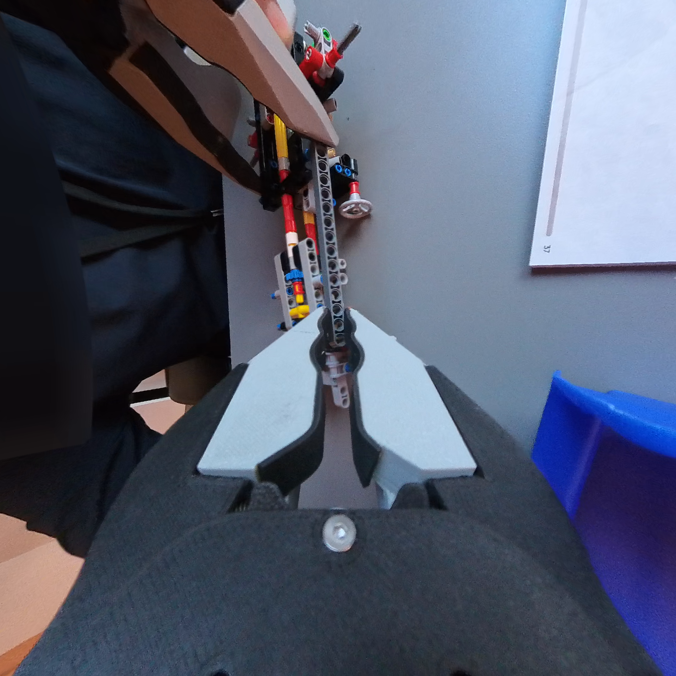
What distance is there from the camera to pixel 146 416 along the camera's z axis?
2010 mm

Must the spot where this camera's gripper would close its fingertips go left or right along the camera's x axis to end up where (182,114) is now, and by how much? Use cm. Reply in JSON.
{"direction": "left", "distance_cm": 9.0}

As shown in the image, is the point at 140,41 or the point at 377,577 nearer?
the point at 377,577

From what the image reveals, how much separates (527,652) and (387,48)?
0.905ft

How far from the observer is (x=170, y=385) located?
52.8 cm

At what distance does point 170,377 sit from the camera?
52.5 centimetres

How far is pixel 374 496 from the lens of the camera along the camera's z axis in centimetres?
21.7

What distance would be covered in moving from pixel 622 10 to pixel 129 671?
0.781ft

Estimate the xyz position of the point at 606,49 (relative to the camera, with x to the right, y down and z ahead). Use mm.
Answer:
(112, -120, 118)

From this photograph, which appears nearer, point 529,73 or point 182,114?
point 529,73

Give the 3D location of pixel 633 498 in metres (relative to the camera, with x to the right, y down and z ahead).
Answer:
(0.128, 0.069, 0.123)

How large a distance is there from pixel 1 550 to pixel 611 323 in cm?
297.0

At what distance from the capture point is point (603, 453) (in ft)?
0.421

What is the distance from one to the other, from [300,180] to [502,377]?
0.544 feet

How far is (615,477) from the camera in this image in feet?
0.414

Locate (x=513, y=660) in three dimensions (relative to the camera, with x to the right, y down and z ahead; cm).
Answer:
(2.3, 4.3, 3.7)

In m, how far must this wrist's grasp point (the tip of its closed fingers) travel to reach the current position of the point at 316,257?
0.046

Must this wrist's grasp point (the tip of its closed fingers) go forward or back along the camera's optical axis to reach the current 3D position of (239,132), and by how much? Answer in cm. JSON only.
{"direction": "forward", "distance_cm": 14.9}

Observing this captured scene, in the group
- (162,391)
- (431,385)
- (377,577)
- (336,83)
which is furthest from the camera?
(162,391)

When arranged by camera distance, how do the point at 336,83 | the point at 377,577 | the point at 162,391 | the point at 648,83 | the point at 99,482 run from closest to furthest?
the point at 377,577
the point at 648,83
the point at 336,83
the point at 99,482
the point at 162,391

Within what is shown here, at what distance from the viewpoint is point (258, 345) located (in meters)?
0.308

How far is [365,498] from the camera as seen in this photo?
22.4cm

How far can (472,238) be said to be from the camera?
160 mm

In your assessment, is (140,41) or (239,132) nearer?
(140,41)

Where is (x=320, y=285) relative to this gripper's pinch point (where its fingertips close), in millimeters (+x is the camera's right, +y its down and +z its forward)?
(-10, -19, 22)

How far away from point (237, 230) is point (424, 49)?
0.754 feet
